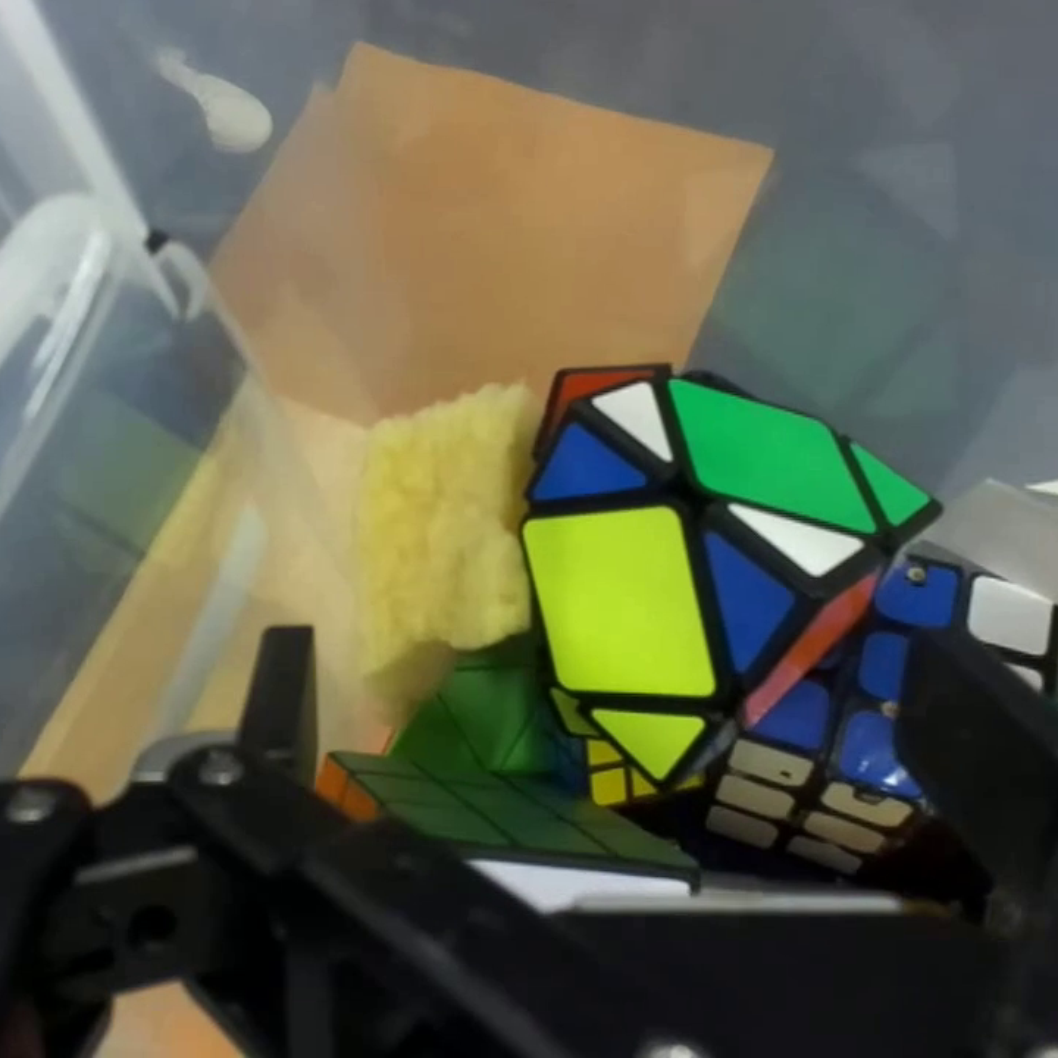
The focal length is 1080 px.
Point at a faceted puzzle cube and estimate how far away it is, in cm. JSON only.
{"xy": [720, 519], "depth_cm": 17.6}
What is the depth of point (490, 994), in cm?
7.7
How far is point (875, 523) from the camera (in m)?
0.190
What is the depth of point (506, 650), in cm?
26.5
